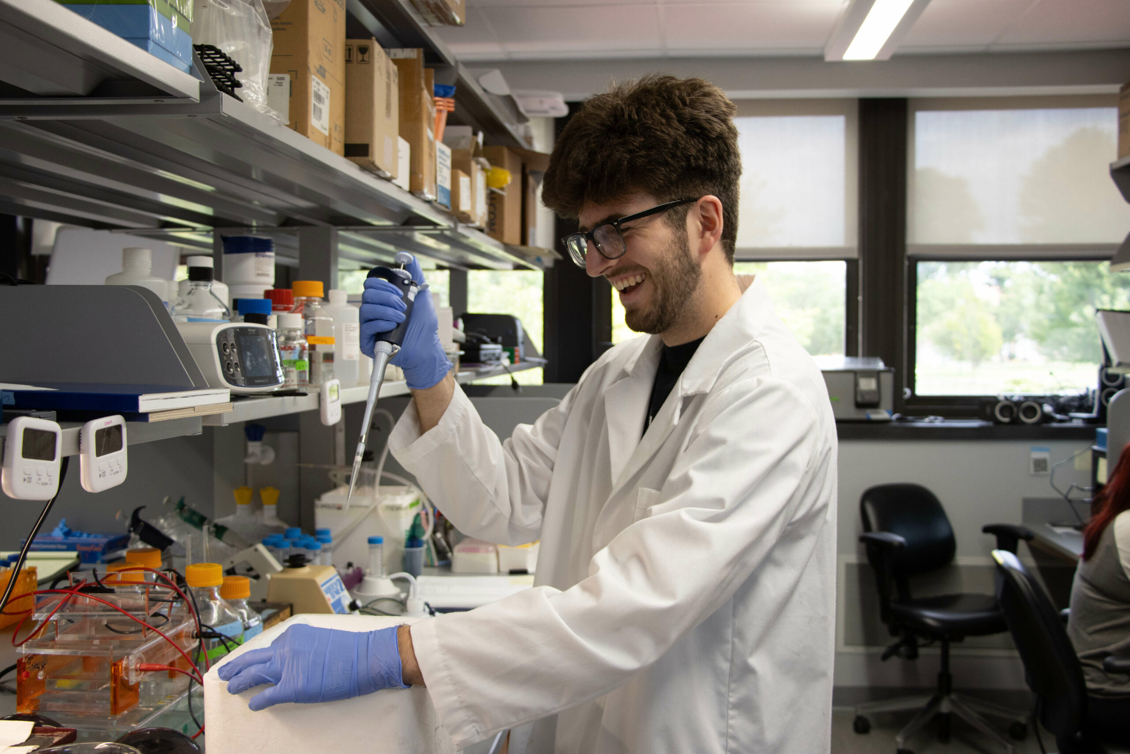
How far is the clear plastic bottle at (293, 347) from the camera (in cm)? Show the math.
Endpoints: (288, 313), (299, 390)
True span: about 12.8 cm
Span in pixels = sqrt((299 - 288)^2 + (390 - 313)^2) = 78 px
Focal length: about 760 px
Depth = focal length * true span / span in pixels = 760 * 12.8 / 78 = 124.7 cm
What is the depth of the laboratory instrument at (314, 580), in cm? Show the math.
Endpoints: (269, 578), (349, 610)
True span: about 16.1 cm
Span in pixels = sqrt((349 - 269)^2 + (610 - 578)^2) = 86 px
Depth = focal length * true span / span in pixels = 760 * 16.1 / 86 = 142.3 cm
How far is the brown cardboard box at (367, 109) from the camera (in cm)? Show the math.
Endpoints: (372, 39), (371, 172)
True span: about 23.2 cm
Span in pixels = sqrt((372 - 371)^2 + (172 - 39)^2) = 133 px
Depth = focal length * true span / span in pixels = 760 * 23.2 / 133 = 132.6 cm
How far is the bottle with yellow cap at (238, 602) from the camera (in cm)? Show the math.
Endpoints: (229, 575), (250, 639)
True span: about 11.1 cm
Span in pixels = sqrt((250 - 229)^2 + (639 - 575)^2) = 67 px
Depth = focal length * true span / span in pixels = 760 * 11.1 / 67 = 125.9 cm
